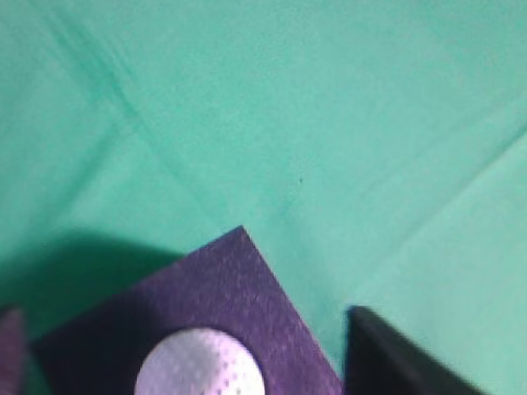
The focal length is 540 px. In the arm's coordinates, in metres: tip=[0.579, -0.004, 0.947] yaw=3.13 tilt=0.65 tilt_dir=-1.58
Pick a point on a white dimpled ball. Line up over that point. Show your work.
White dimpled ball: pixel (199, 384)
Where the gripper would land: (176, 302)
Error right in the picture ≈ 0.006 m
Error up in the picture ≈ -0.023 m
Picture right, in the arm's axes = (cos(yaw), sin(yaw)) = (cos(3.13), sin(3.13)) = (-1.000, 0.012)
Picture up, in the arm's axes = (-sin(yaw), cos(yaw)) = (-0.012, -1.000)
Move = error right × picture right + error up × picture up = 0.006 × (-1.000, 0.012) + (-0.023) × (-0.012, -1.000) = (-0.006, 0.023) m
Goal = tip + move = (0.579, -0.004) + (-0.006, 0.023) = (0.573, 0.019) m
Distance to move = √((-0.006)² + 0.023²) = 0.024 m
Already lined up (within 0.02 m)? 0.024 ≥ 0.02, so no
